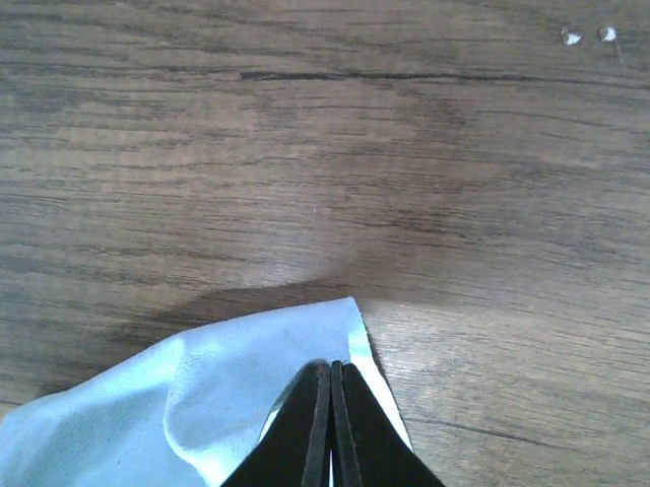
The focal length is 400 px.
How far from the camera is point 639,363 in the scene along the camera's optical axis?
11.2 cm

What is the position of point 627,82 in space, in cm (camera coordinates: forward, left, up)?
(9.4, -7.3, 3.9)

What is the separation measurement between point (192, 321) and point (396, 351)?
67 millimetres

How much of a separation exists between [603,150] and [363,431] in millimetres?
91

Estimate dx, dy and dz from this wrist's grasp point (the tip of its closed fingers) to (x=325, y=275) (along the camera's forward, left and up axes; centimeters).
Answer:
(2.5, 0.1, 2.5)

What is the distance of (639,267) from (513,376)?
4.6cm

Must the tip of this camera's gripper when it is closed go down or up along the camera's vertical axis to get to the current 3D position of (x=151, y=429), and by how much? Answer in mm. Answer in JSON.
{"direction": "down", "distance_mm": 29}

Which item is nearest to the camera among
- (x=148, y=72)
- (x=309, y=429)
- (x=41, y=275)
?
(x=309, y=429)

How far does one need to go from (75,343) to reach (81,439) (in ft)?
0.11

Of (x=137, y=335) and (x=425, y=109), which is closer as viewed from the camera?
(x=425, y=109)

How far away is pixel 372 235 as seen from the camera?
0.11 metres

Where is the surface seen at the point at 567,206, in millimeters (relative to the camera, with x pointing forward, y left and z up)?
(104, -64, 10)

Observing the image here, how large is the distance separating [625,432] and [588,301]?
0.148ft

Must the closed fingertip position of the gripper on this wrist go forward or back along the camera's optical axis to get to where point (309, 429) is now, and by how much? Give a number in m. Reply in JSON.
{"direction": "back", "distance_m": 0.032}

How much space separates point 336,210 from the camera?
4.48 inches

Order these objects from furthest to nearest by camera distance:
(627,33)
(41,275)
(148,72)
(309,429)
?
(41,275) → (148,72) → (627,33) → (309,429)

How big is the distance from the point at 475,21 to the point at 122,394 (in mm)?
152

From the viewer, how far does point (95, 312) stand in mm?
137

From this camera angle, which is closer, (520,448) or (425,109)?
(425,109)

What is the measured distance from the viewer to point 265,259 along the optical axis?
0.398ft

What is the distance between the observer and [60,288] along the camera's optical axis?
0.449 ft

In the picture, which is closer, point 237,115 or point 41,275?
point 237,115

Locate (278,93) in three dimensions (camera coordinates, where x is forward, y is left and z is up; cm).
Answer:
(10.7, 1.2, 4.1)

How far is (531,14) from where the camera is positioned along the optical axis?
0.306 ft

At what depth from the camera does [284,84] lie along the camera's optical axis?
0.11m

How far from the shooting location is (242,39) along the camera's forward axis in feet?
0.34

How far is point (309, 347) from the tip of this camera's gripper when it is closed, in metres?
0.02
